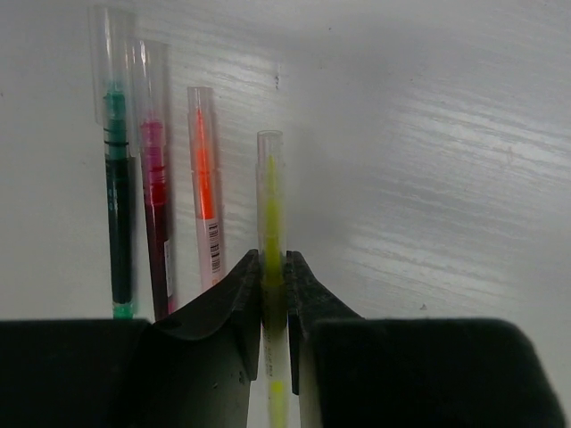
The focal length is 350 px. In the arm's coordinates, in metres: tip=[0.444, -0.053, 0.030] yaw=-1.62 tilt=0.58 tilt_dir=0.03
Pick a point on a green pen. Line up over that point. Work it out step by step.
Green pen: at (117, 214)
Going straight down, the gripper lands at: (274, 256)
Offset right in the picture ≈ -0.068 m
Offset up in the picture ≈ 0.018 m
Picture right, in the arm's axes = (cos(yaw), sin(yaw)) = (cos(-1.62), sin(-1.62)) = (-0.049, -0.999)
Picture up, in the arm's axes = (-sin(yaw), cos(yaw)) = (0.999, -0.049)
Move = offset right · picture right + offset up · picture up = -0.068 · (-0.049, -0.999) + 0.018 · (0.999, -0.049) = (0.021, 0.067) m
Goal = tip + move = (0.444, -0.053) + (0.021, 0.067) = (0.465, 0.014) m
Distance to move = √(0.021² + 0.067²) = 0.070 m
Lined up to begin with (within 0.02 m)? 0.070 ≥ 0.02, so no
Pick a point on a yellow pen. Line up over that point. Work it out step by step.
Yellow pen: at (270, 192)
Going straight down, the gripper lands at: (274, 256)
Offset right in the picture ≈ -0.001 m
Offset up in the picture ≈ 0.027 m
Picture right, in the arm's axes = (cos(yaw), sin(yaw)) = (cos(-1.62), sin(-1.62)) = (-0.049, -0.999)
Picture up, in the arm's axes = (-sin(yaw), cos(yaw)) = (0.999, -0.049)
Move = offset right · picture right + offset up · picture up = -0.001 · (-0.049, -0.999) + 0.027 · (0.999, -0.049) = (0.027, 0.000) m
Goal = tip + move = (0.444, -0.053) + (0.027, 0.000) = (0.471, -0.053) m
Distance to move = √(0.027² + 0.000²) = 0.027 m
Lined up to begin with (within 0.02 m)? 0.027 ≥ 0.02, so no
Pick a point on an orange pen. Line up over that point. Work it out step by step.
Orange pen: at (206, 192)
Going straight down, the gripper lands at: (274, 256)
Offset right in the picture ≈ -0.028 m
Offset up in the picture ≈ 0.027 m
Picture right, in the arm's axes = (cos(yaw), sin(yaw)) = (cos(-1.62), sin(-1.62)) = (-0.049, -0.999)
Picture up, in the arm's axes = (-sin(yaw), cos(yaw)) = (0.999, -0.049)
Move = offset right · picture right + offset up · picture up = -0.028 · (-0.049, -0.999) + 0.027 · (0.999, -0.049) = (0.028, 0.027) m
Goal = tip + move = (0.444, -0.053) + (0.028, 0.027) = (0.472, -0.026) m
Distance to move = √(0.028² + 0.027²) = 0.039 m
Lined up to begin with (within 0.02 m)? 0.039 ≥ 0.02, so no
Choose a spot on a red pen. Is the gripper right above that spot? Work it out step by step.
Red pen: at (154, 209)
Going straight down, the gripper lands at: (274, 256)
Offset right in the picture ≈ -0.051 m
Offset up in the picture ≈ 0.020 m
Picture right, in the arm's axes = (cos(yaw), sin(yaw)) = (cos(-1.62), sin(-1.62)) = (-0.049, -0.999)
Picture up, in the arm's axes = (-sin(yaw), cos(yaw)) = (0.999, -0.049)
Move = offset right · picture right + offset up · picture up = -0.051 · (-0.049, -0.999) + 0.020 · (0.999, -0.049) = (0.022, 0.050) m
Goal = tip + move = (0.444, -0.053) + (0.022, 0.050) = (0.466, -0.003) m
Distance to move = √(0.022² + 0.050²) = 0.055 m
Lined up (within 0.02 m)? 0.055 ≥ 0.02, so no
